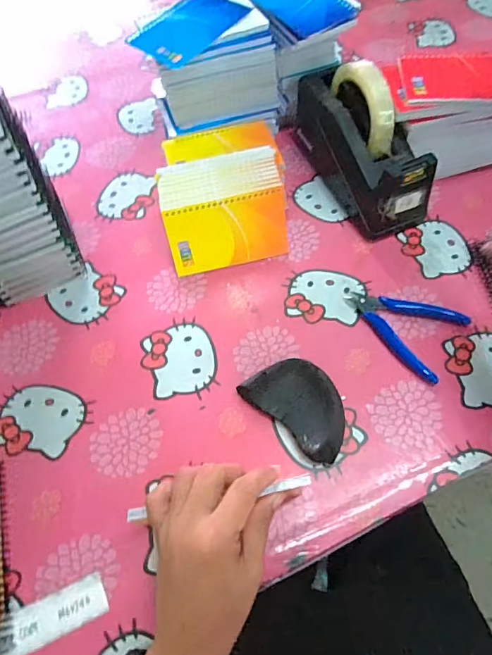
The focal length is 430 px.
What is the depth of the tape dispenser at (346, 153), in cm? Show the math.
Opposite edges: (310, 73), (420, 223)
Physical size parallel to the image plane ≈ 21.8 cm
Apparent size = √((420 − 310)² + (223 − 73)²) = 186 px
Distance from the camera = focal length × physical size ÷ apparent size = 430 × 21.8 ÷ 186 = 50.4 cm
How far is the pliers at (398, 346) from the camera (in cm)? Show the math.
Opposite edges: (345, 297), (470, 321)
Physical size parallel to the image plane ≈ 13.3 cm
Apparent size = √((470 − 345)² + (321 − 297)²) = 127 px
Distance from the camera = focal length × physical size ÷ apparent size = 430 × 13.3 ÷ 127 = 45.0 cm
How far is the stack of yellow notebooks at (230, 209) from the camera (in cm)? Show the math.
Opposite edges: (208, 130), (239, 265)
Physical size parallel to the image plane ≈ 16.2 cm
Apparent size = √((239 − 208)² + (265 − 130)²) = 139 px
Distance from the camera = focal length × physical size ÷ apparent size = 430 × 16.2 ÷ 139 = 50.1 cm
